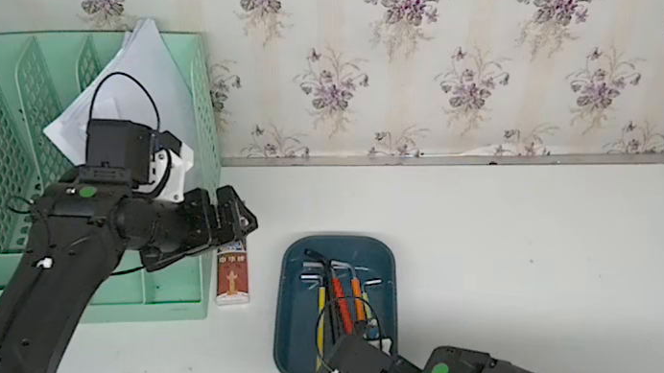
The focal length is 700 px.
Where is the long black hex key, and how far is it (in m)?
(331, 319), 1.014 m
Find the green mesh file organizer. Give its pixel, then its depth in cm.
(14, 83), 97.5 cm
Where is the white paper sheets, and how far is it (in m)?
(144, 81), 0.761 m
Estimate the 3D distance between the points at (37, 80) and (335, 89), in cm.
45.9
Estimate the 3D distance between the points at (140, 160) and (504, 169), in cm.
73.5
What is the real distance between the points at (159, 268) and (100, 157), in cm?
16.1
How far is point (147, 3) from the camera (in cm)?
104.4
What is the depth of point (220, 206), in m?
0.777
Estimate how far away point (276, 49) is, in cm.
111.5
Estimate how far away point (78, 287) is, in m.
0.565
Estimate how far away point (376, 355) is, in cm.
63.5
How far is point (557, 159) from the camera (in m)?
1.260
